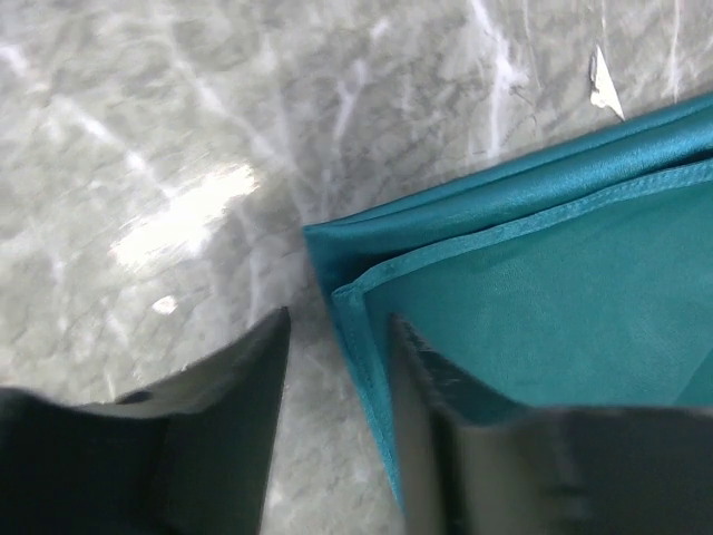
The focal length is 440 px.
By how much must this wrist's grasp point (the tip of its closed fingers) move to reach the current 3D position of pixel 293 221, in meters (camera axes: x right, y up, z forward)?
(-0.016, 0.035, 0.005)

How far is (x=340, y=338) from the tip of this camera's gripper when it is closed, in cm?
1.4

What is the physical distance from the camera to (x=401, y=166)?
155 millimetres

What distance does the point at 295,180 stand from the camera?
0.151m

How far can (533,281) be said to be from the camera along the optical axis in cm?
16.9

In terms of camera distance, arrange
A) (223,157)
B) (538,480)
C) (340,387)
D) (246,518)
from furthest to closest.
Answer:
(340,387) > (223,157) > (246,518) > (538,480)

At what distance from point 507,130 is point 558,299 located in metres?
0.069

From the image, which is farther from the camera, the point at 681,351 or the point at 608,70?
the point at 681,351

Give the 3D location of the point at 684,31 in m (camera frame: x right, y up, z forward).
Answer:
(0.119, 0.086, 0.157)

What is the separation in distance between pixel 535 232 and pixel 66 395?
18.3cm

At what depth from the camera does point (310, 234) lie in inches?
5.84

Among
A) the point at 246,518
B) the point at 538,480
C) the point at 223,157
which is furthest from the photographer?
the point at 223,157

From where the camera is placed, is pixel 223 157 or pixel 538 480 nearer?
pixel 538 480

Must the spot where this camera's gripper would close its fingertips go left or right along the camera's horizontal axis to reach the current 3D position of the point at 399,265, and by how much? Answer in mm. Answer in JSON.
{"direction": "right", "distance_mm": 21}

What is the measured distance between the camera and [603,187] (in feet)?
0.504

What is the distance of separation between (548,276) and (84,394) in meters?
0.181

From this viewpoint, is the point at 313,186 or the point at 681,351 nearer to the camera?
the point at 313,186

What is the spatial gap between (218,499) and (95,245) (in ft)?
0.356

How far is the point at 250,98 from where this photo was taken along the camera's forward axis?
143 mm

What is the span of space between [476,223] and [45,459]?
0.137 m

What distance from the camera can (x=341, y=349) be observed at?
16.5 centimetres

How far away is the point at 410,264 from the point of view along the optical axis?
0.154m

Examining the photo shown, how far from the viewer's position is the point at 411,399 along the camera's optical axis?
7.7cm

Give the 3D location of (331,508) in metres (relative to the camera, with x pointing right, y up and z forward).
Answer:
(-0.010, -0.102, 0.185)

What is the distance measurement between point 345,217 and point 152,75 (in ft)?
0.253

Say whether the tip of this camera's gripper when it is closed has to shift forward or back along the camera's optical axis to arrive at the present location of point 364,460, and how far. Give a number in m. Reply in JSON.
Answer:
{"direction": "forward", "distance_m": 0.032}

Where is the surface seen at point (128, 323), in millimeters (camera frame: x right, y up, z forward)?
(-81, -19, 155)
